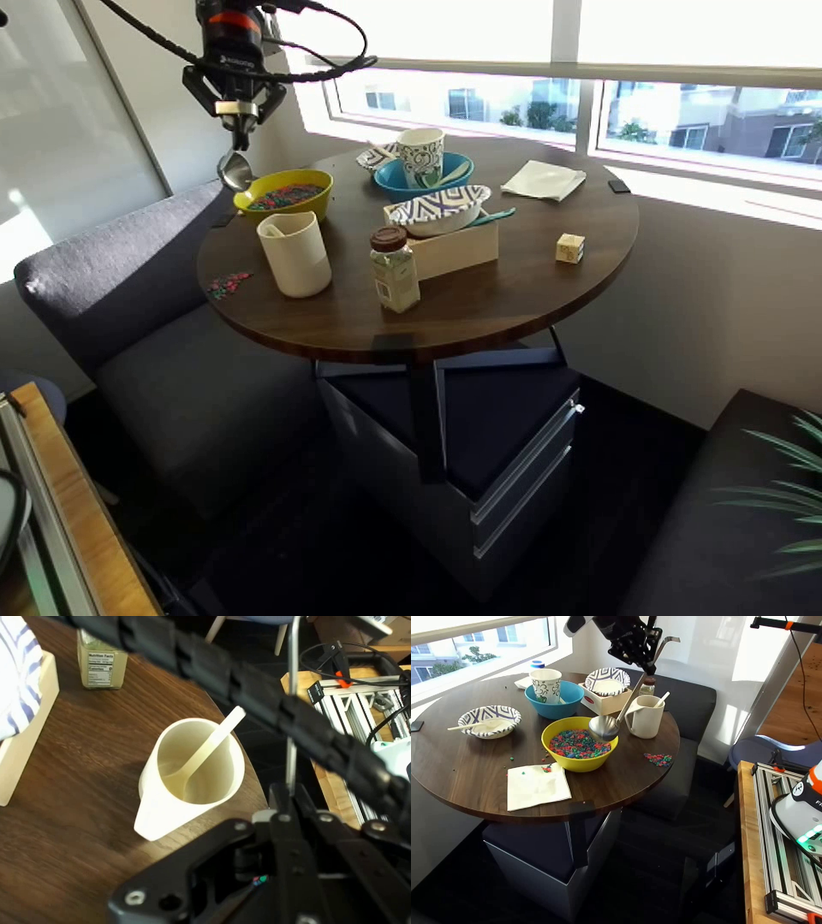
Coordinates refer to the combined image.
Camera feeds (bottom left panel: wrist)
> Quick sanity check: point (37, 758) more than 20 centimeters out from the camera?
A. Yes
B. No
A.
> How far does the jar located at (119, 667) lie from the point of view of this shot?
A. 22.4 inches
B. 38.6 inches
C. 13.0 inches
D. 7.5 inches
C.
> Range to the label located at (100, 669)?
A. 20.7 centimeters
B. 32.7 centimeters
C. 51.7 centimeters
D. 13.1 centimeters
B.
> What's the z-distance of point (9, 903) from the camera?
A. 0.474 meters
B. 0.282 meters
B.
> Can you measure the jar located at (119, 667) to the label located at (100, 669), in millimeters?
18 millimeters
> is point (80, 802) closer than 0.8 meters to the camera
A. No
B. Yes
B.
